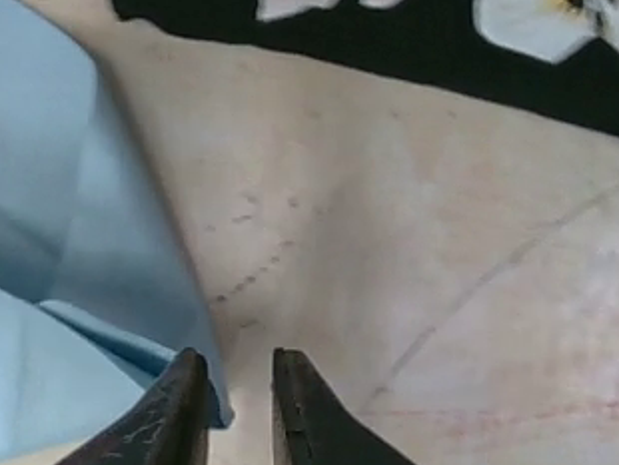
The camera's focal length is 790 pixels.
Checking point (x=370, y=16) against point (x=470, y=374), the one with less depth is point (x=370, y=16).
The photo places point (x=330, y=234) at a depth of 0.166 meters.
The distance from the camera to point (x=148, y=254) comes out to 0.168 meters.
